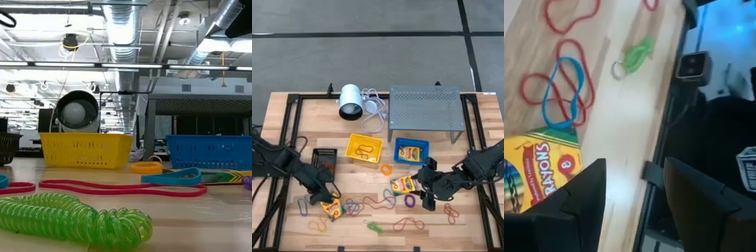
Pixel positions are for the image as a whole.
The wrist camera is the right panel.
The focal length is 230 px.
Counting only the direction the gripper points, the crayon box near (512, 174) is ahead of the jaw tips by 5.1 cm.
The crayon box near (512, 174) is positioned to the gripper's left.
